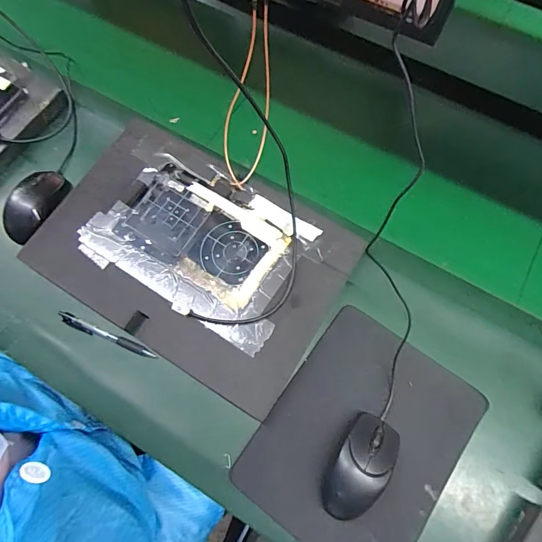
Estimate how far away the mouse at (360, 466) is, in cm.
42.5
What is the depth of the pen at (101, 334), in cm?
48.1
